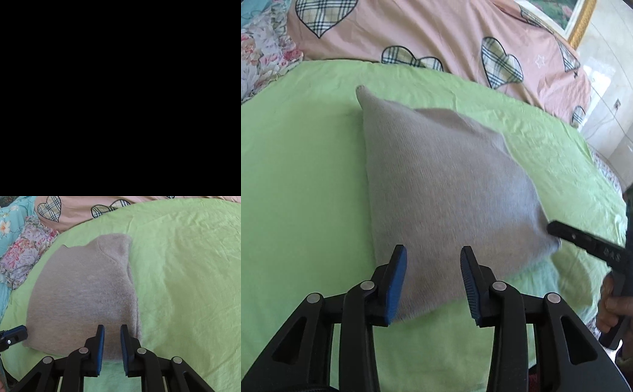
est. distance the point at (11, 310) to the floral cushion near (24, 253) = 327 mm
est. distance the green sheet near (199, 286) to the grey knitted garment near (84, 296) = 171 mm
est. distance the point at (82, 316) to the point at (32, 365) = 164 mm
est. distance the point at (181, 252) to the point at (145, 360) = 232 mm
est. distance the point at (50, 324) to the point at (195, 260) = 275 mm
